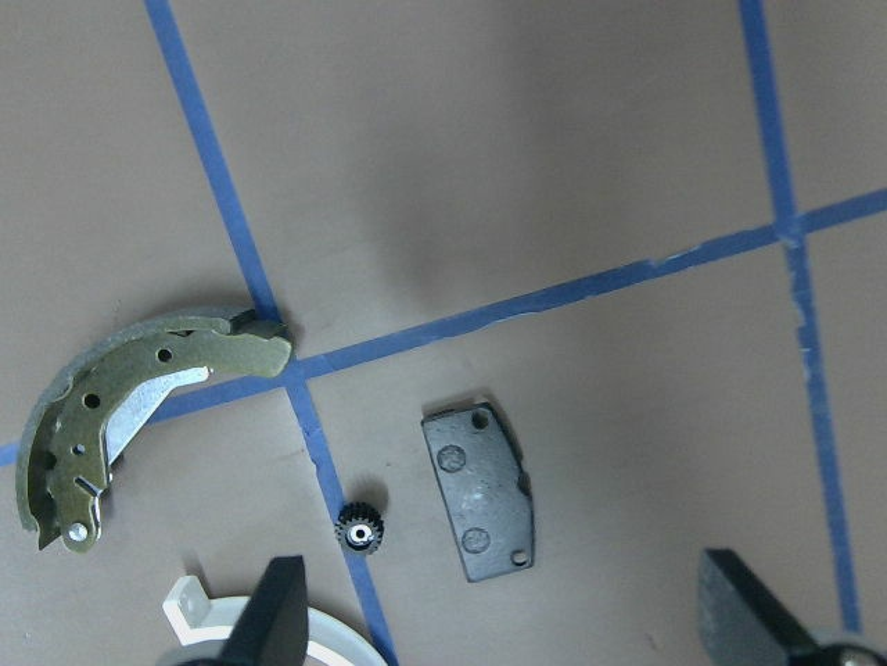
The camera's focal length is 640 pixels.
Q: How far must the jaws travel forward to reach the level of the small black bearing gear at (358,526)? Reply in plain English.
A: 6 inches.
Q: In which direction and by how much should the end effector translate sideways to align with the small black bearing gear at (358,526)? Reply in plain English.
A: Just about 2 inches left.
